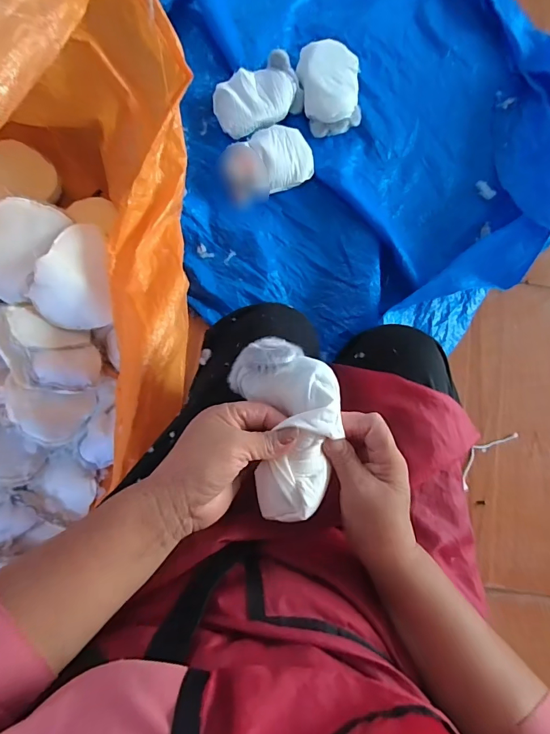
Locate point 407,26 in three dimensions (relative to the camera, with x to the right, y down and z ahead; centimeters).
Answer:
(29.6, -76.1, 92.7)

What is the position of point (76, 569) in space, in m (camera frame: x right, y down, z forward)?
(-0.136, 0.138, 0.284)

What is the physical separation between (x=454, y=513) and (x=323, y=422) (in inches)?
7.90

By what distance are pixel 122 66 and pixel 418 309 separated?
641 millimetres

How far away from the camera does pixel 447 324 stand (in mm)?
779

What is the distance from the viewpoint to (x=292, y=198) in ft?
2.808

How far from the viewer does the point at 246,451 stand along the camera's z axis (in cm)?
32.0

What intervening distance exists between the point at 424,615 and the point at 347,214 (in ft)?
2.349

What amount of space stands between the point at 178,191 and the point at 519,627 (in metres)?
0.981

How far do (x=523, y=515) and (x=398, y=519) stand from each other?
603 millimetres

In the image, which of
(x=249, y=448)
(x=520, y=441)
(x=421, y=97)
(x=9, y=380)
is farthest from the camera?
(x=421, y=97)

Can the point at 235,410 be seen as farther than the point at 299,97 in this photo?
No

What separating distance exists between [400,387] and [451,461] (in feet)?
0.297

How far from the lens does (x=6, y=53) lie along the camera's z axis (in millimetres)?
390

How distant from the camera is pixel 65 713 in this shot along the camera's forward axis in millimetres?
207

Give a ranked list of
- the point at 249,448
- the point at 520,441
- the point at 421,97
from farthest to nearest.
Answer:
the point at 421,97 → the point at 520,441 → the point at 249,448

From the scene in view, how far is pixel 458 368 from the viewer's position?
81.8 centimetres

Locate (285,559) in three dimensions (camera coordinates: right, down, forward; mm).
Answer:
(9, 167, 359)

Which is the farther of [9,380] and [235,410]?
[9,380]

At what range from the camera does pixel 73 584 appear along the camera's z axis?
0.926ft

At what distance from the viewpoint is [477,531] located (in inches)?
30.62

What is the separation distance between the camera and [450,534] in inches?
16.29

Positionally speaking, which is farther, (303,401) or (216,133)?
(216,133)
